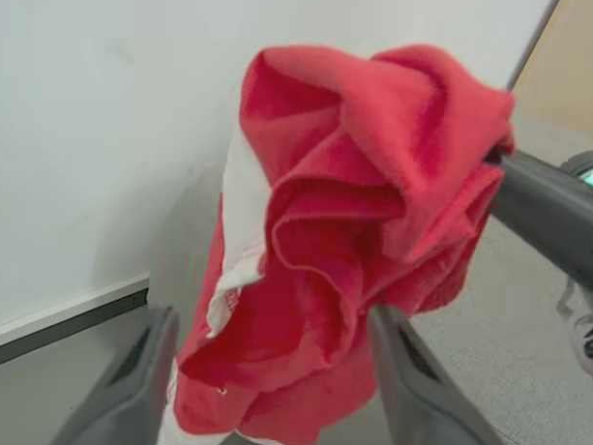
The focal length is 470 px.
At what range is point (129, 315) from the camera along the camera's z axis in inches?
31.40

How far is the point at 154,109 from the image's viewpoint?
652mm

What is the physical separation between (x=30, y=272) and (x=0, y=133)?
0.680 feet

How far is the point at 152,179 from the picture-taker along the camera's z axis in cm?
71.1

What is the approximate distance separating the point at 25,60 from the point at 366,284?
1.672 feet

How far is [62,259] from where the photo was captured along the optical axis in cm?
65.5

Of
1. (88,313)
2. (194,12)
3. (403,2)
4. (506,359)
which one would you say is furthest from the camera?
(403,2)

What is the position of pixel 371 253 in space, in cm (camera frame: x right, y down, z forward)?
(2.0, 0.8, 12.5)

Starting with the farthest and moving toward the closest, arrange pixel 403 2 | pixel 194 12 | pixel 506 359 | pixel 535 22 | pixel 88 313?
pixel 535 22
pixel 403 2
pixel 88 313
pixel 194 12
pixel 506 359

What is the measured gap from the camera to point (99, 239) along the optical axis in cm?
69.1

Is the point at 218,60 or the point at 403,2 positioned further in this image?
the point at 403,2

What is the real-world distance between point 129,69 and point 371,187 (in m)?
0.554

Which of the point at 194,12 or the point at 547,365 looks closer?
the point at 547,365

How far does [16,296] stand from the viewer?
2.046 ft

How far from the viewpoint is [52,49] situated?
1.668 ft

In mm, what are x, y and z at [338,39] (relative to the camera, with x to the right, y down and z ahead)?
(70, -316, 871)

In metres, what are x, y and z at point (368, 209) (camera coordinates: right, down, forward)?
(0.017, -0.003, 0.117)

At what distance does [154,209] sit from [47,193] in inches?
7.17

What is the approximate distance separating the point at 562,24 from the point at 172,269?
148.9 centimetres

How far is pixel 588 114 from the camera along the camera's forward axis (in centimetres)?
155.5

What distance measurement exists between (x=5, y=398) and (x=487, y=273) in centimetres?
65.6

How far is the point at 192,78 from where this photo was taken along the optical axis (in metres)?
0.675

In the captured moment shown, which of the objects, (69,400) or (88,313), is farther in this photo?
(88,313)
